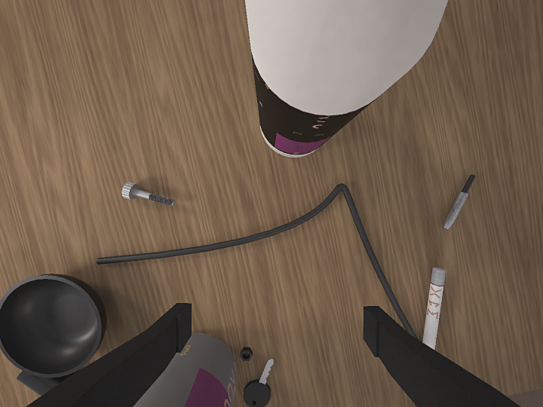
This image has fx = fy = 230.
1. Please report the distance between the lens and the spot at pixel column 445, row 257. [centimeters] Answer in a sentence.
That's 20.7 cm.
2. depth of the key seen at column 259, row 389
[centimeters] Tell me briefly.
Roughly 20.8 cm.
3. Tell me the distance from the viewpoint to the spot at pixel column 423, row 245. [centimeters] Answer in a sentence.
I'd estimate 20.6 cm.
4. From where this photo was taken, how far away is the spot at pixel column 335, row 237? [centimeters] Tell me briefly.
About 20.5 cm from the camera.
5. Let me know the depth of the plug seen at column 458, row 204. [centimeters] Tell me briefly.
Depth: 19.8 cm.
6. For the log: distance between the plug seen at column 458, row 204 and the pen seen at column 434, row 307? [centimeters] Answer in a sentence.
It comes to 9.2 cm.
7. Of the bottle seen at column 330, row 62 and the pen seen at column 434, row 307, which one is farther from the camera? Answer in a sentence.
The pen is more distant.
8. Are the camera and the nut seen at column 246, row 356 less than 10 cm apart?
No.
